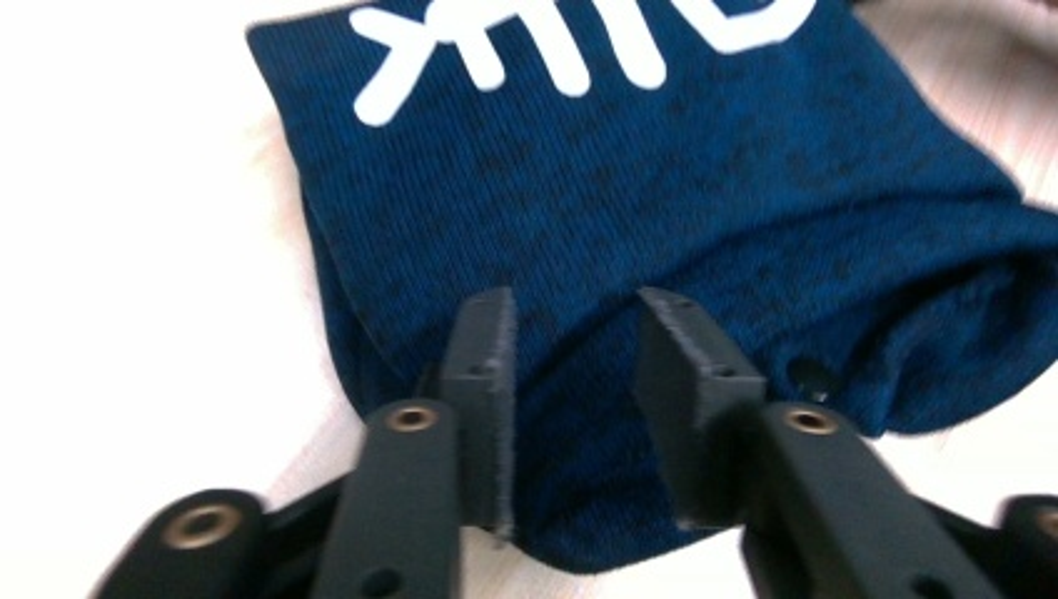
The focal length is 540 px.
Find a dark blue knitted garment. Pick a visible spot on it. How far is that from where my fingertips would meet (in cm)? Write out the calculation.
Where the fingertips would meet: at (575, 335), depth ≈ 11.4 cm
Dark blue knitted garment: at (582, 150), depth ≈ 13.8 cm
Ahead = object depth - fingertip depth = 13.8 - 11.4 = 2.4 cm
Right of the fingertips ≈ 0.4 cm
Down from the fingertips ≈ -4.5 cm
Straight-line distance = √(ahead² + right² + down²) = √(2.4² + 0.4² + (-4.5)²) = 5.1 cm
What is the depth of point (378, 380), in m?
0.125
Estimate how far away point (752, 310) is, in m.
0.120
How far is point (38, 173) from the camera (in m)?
0.163
